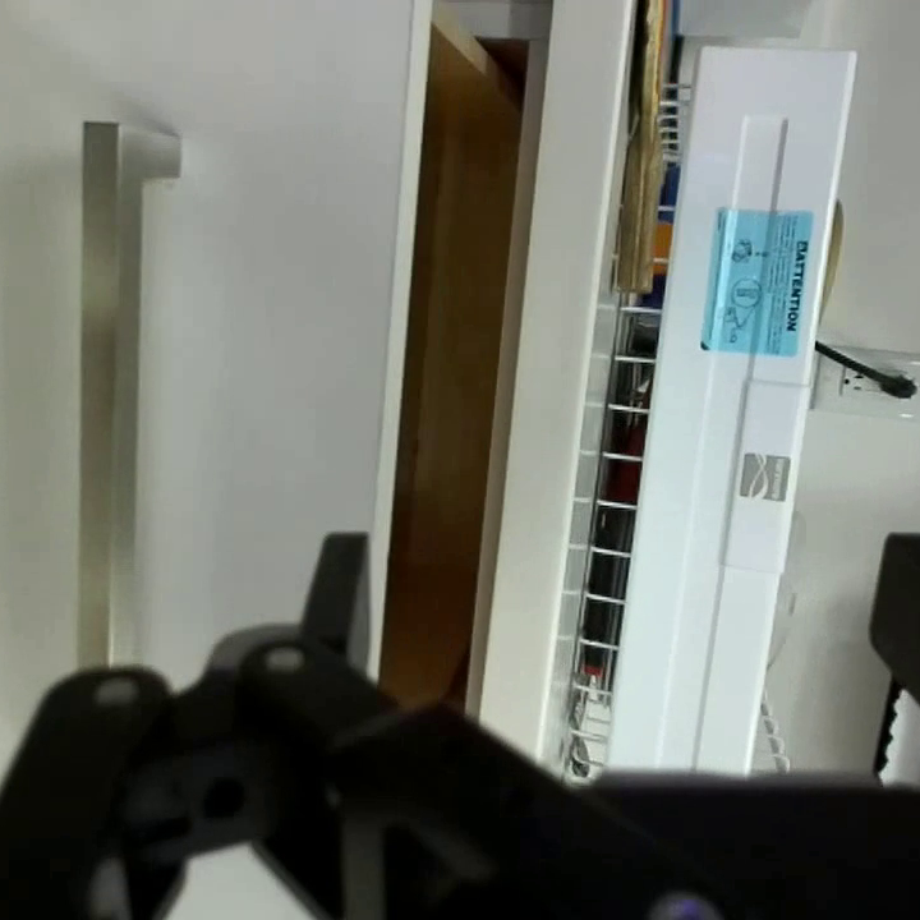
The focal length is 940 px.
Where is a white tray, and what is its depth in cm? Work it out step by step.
Position in the image: (720, 447)
Edge pixels: (652, 400), (807, 421)
Apparent span = √((807 - 652)² + (421 - 400)²) = 156 px
True span ≈ 10.2 cm
Depth = focal length × true span / apparent span = 940 × 10.2 / 156 = 61.5 cm
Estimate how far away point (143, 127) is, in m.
0.565
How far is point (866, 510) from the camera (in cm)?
127.3
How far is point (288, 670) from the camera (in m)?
0.112
